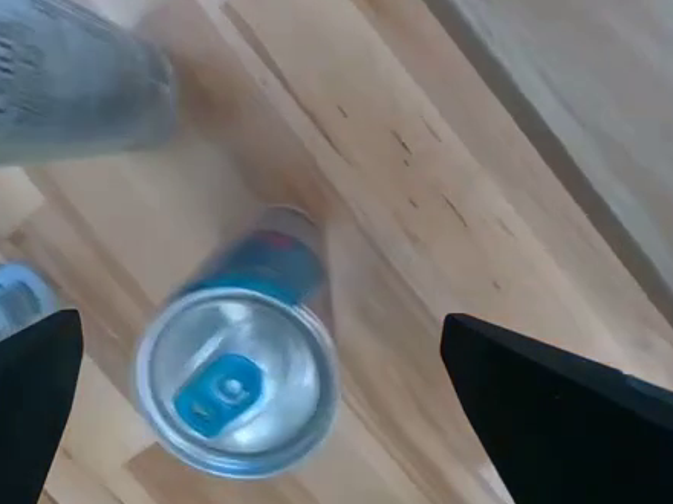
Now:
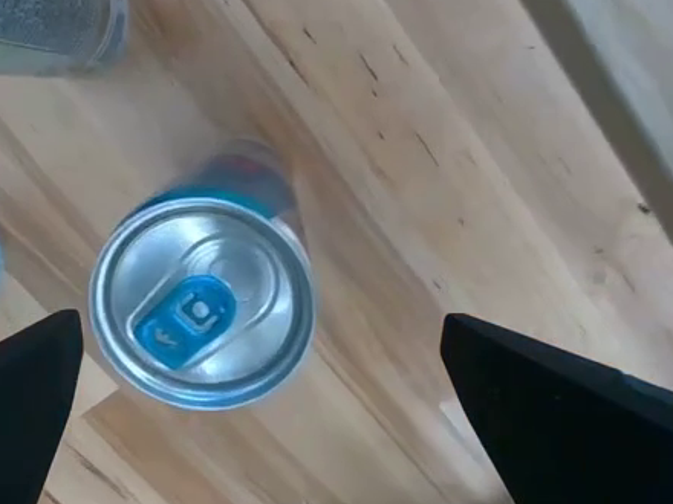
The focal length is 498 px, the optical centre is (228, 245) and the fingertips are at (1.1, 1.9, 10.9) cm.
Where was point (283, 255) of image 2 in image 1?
[306, 338]
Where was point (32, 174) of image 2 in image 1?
[85, 236]
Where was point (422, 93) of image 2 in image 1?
[452, 162]
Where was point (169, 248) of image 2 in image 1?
[205, 329]
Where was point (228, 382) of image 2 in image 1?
[259, 452]
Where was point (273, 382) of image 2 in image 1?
[300, 453]
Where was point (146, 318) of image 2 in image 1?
[184, 392]
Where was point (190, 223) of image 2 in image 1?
[224, 308]
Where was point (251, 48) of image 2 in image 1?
[288, 123]
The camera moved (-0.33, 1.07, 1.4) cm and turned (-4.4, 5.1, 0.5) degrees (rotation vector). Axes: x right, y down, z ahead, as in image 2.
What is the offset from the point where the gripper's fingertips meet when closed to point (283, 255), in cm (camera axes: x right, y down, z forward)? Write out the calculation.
In image 1: (306, 338)
Lens distortion: small
Without the rotation = (306, 338) rotated by (4.4, -5.1, -0.5) degrees = (261, 298)
Parallax in y = 298 - 255 = 43 px
Pixels from centre = 298 - 245 = 53 px
Depth = (focal length × move down - pixels from centre × move ahead) / parallax = (498 × 1.07 - 53 × 1.4) / 43 = (532.86 - 74.2) / 43 = 458.66 / 43 = 10.7 cm
Right of the camera = (x - centre x) × depth / focal length = (283 - 228) × 10.7 / 498 = 1.2 cm
Down from the camera = (y - centre y) × depth / focal length = (255 - 245) × 10.7 / 498 = 0.2 cm
From the fingertips = (right, down, depth) - fingertips = (1.2, 0.2, 10.7) - (1.1, 1.9, 10.9) = (0.1, -1.7, -0.2) cm
If I closed now, would that point be between the fingertips? maybe
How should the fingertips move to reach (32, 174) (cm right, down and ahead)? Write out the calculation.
In image 1: (85, 236)
Lens distortion: small
Without the rotation = (85, 236) rotated by (4.4, -5.1, -0.5) degrees = (35, 198)
Parallax in y = 198 - 174 = 24 px
Pixels from centre = 198 - 245 = -47 px
Depth = (focal length × move down - pixels from centre × move ahead) / parallax = (498 × 1.07 - (-47) × 1.4) / 24 = (532.86 - (-65.8)) / 24 = 598.66 / 24 = 24.9 cm
Right of the camera = (x - centre x) × depth / focal length = (32 - 228) × 24.9 / 498 = -9.8 cm
Down from the camera = (y - centre y) × depth / focal length = (174 - 245) × 24.9 / 498 = -3.5 cm
From the fingertips = (right, down, depth) - fingertips = (-9.8, -3.5, 24.9) - (1.1, 1.9, 10.9) = (-10.9, -5.4, 14.0) cm
If I closed now, would that point be between the fingertips? no
